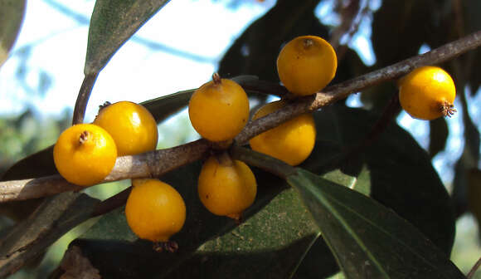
What depth would a depth sensor at the camera report for the cluster of yellow fruit near x=222, y=125 (mm)? Tell me briefly.
Estimated at 100 millimeters.
Depth estimate for the ripe yellow fruit near x=219, y=110, please. Report lengths in mm. Tell me briefly.
I'd say 99 millimeters.
At what distance from the camera does the point at x=254, y=218 appear (mm)? Tell me briefly.
That's 127 millimeters.
